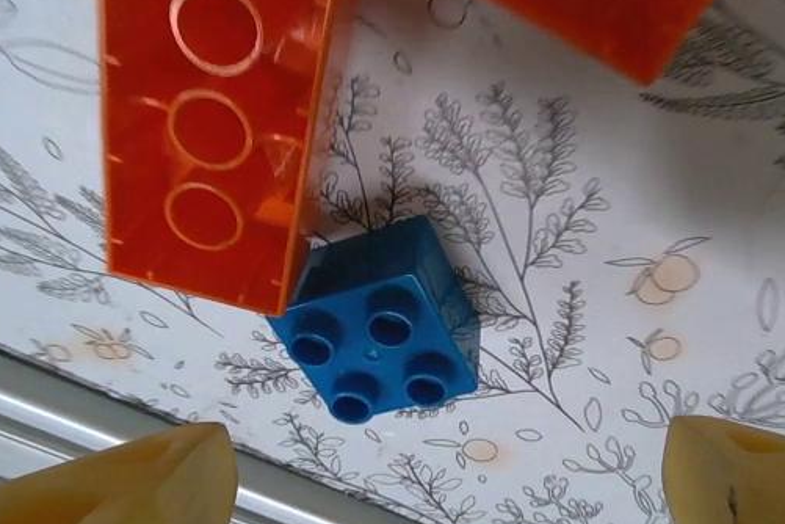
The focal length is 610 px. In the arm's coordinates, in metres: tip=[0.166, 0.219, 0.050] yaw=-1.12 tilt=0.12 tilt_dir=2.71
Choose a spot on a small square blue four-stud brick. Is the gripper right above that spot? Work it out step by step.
Small square blue four-stud brick: pixel (379, 341)
Where the gripper would land: (458, 342)
Offset right in the picture ≈ -0.014 m
Offset up in the picture ≈ 0.003 m
Picture right, in the arm's axes = (cos(yaw), sin(yaw)) = (cos(-1.12), sin(-1.12)) = (0.436, -0.900)
Picture up, in the arm's axes = (-sin(yaw), cos(yaw)) = (0.900, 0.436)
Move = offset right × picture right + offset up × picture up = -0.014 × (0.436, -0.900) + 0.003 × (0.900, 0.436) = (-0.003, 0.014) m
Goal = tip + move = (0.166, 0.219) + (-0.003, 0.014) = (0.163, 0.233) m
Length of the move = √((-0.003)² + 0.014²) = 0.014 m
Lined up (within 0.02 m)? 0.014 < 0.02, so yes
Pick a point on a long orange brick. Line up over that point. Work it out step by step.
Long orange brick: pixel (210, 168)
Where the gripper would land: (458, 342)
Offset right in the picture ≈ -0.039 m
Offset up in the picture ≈ 0.036 m
Picture right, in the arm's axes = (cos(yaw), sin(yaw)) = (cos(-1.12), sin(-1.12)) = (0.436, -0.900)
Picture up, in the arm's axes = (-sin(yaw), cos(yaw)) = (0.900, 0.436)
Move = offset right × picture right + offset up × picture up = -0.039 × (0.436, -0.900) + 0.036 × (0.900, 0.436) = (0.015, 0.051) m
Goal = tip + move = (0.166, 0.219) + (0.015, 0.051) = (0.181, 0.270) m
Length of the move = √(0.015² + 0.051²) = 0.053 m
Lined up already (within 0.02 m)? 0.053 ≥ 0.02, so no
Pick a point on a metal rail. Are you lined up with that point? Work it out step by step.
Metal rail: pixel (77, 411)
Where the gripper would land: (458, 342)
Offset right in the picture ≈ -0.100 m
Offset up in the picture ≈ -0.044 m
Picture right, in the arm's axes = (cos(yaw), sin(yaw)) = (cos(-1.12), sin(-1.12)) = (0.436, -0.900)
Picture up, in the arm's axes = (-sin(yaw), cos(yaw)) = (0.900, 0.436)
Move = offset right × picture right + offset up × picture up = -0.100 × (0.436, -0.900) + (-0.044) × (0.900, 0.436) = (-0.083, 0.071) m
Goal = tip + move = (0.166, 0.219) + (-0.083, 0.071) = (0.083, 0.290) m
Length of the move = √((-0.083)² + 0.071²) = 0.109 m
Lined up (within 0.02 m)? 0.109 ≥ 0.02, so no
